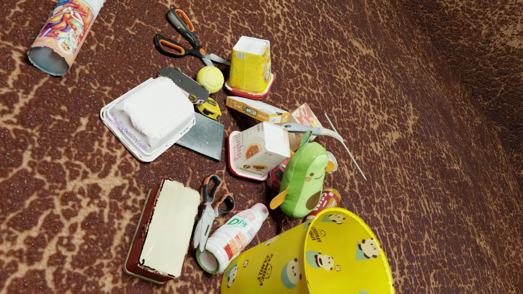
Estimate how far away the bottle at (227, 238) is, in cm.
77.1
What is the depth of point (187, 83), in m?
0.824
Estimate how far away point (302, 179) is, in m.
0.815
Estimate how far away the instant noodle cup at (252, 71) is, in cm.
94.7
